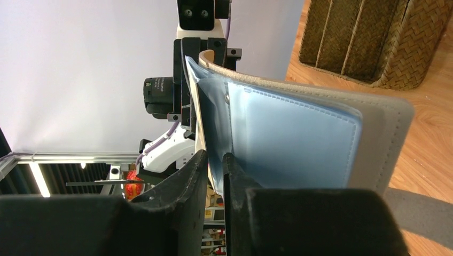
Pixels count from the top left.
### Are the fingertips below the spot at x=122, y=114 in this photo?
Yes

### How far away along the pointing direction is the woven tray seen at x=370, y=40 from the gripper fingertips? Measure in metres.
0.255

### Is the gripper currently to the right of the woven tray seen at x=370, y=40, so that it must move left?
No

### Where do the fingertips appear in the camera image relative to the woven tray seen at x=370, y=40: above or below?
Below

